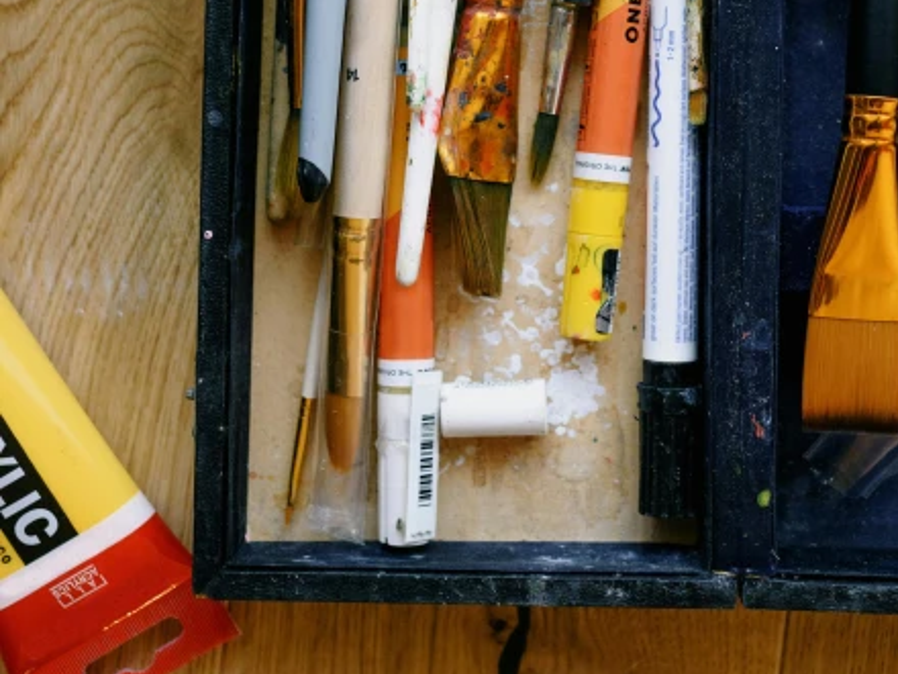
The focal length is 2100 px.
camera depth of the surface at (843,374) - 525mm.
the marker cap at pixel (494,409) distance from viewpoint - 543mm.
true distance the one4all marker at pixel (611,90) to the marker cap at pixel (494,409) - 88mm.
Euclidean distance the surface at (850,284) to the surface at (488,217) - 94mm.
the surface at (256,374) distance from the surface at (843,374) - 152mm.
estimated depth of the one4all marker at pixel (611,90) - 541mm.
